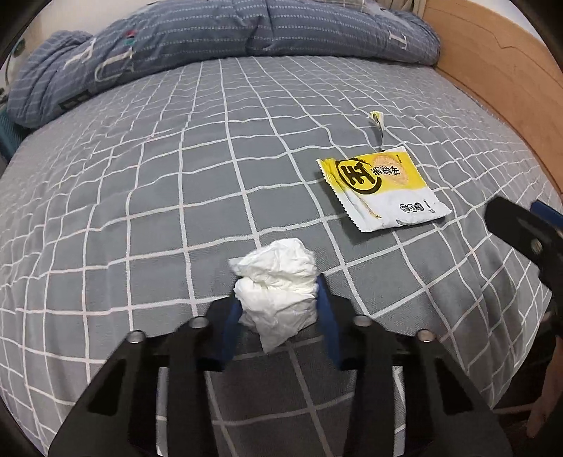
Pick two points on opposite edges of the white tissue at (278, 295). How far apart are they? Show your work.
Actual span: about 3.7 cm
Edge pixels: (240, 302), (317, 288)
Span in the image = sqrt((317 - 240)^2 + (302 - 288)^2) = 78 px
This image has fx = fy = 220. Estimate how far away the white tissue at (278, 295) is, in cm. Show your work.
Distance = focal length * actual span / span in the image = 220 * 3.7 / 78 = 10.4 cm
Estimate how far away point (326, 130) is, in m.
0.211
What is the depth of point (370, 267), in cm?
12.9
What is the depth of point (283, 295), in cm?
9.7
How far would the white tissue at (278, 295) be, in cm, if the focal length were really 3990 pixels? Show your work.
Distance = focal length * actual span / span in the image = 3990 * 3.7 / 78 = 189.3 cm
